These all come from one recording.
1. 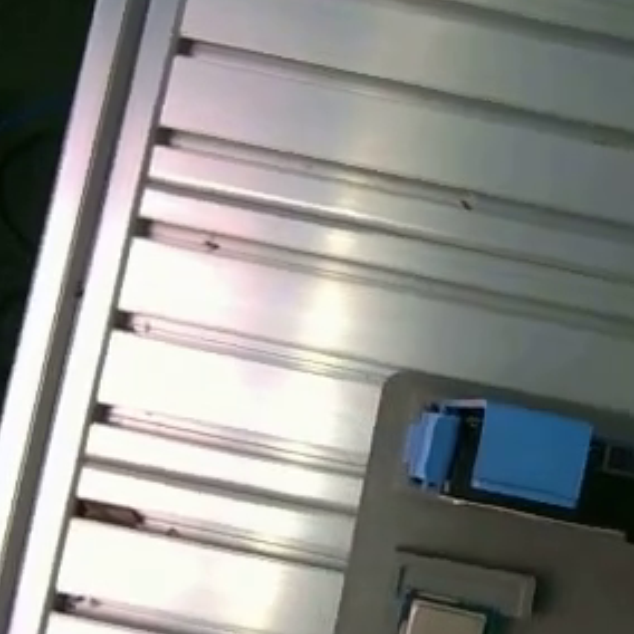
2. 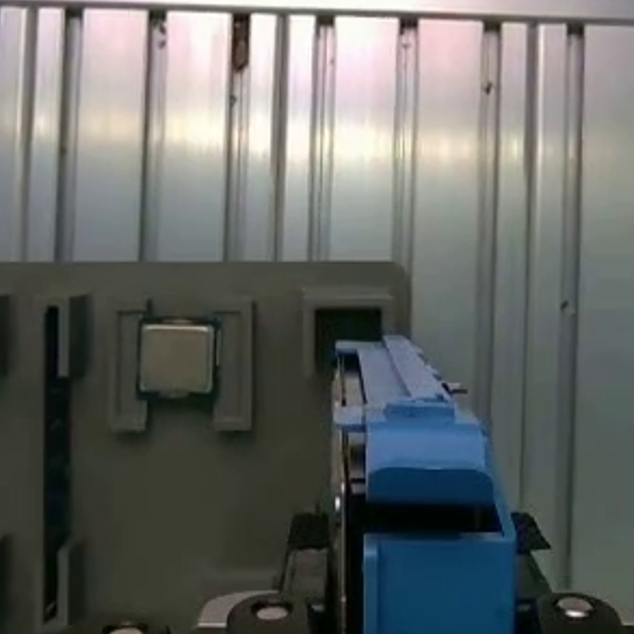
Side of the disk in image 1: right.
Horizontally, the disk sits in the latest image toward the right.
